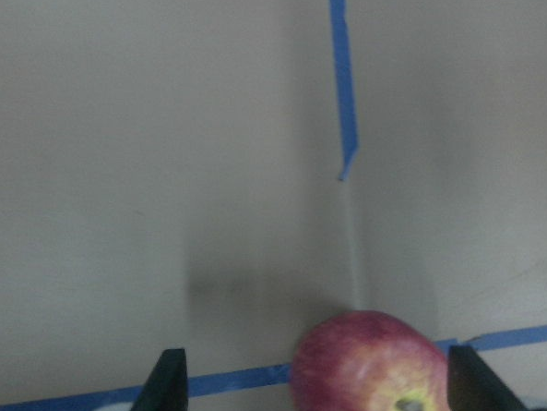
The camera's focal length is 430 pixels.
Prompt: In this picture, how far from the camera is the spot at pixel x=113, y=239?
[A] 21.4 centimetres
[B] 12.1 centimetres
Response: [A]

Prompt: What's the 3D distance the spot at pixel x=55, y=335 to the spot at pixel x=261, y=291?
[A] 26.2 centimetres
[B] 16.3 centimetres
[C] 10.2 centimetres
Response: [C]

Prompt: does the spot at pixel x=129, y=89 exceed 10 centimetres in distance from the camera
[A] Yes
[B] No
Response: [A]

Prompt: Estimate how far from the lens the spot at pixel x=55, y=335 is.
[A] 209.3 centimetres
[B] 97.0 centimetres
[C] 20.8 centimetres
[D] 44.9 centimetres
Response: [C]

